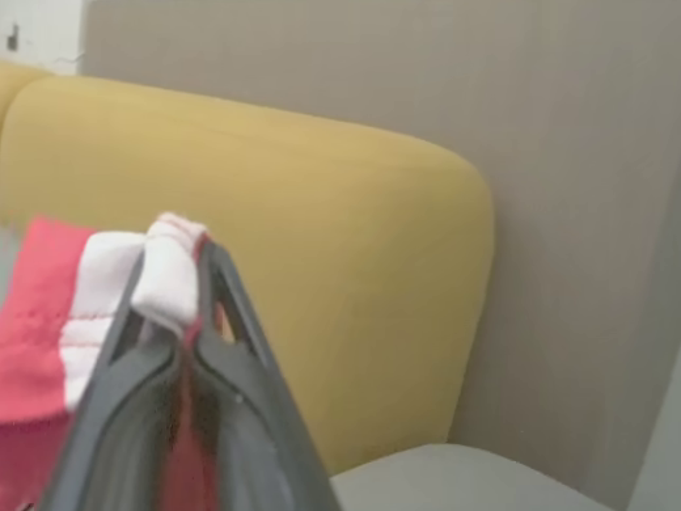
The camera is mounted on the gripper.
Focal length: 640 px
proximity winner the mustard-yellow padded backrest at <248, 231> vs the spot at pixel <519, 473>: the spot at pixel <519, 473>
deeper of the spot at pixel <582, 506> and the spot at pixel <87, 150>: the spot at pixel <87, 150>
more distant of the spot at pixel <478, 98> / the spot at pixel <295, 308>: the spot at pixel <478, 98>
depth of the spot at pixel <286, 253>: 32.6 inches
the spot at pixel <220, 105> camera range: 41.9 inches
